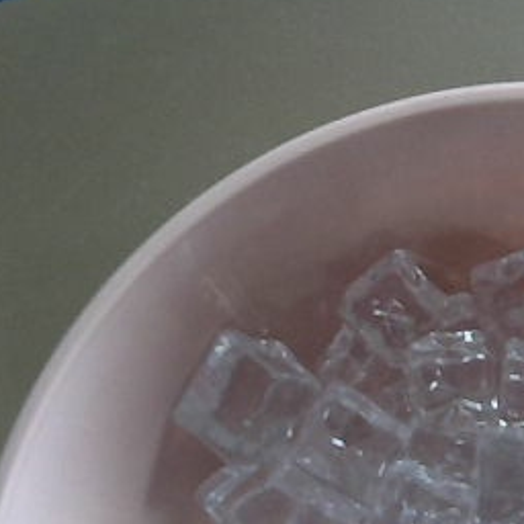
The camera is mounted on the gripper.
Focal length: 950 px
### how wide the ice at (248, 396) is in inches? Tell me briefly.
Maybe 1.0 inches.

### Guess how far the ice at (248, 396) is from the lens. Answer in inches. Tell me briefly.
Its depth is about 8.7 inches.

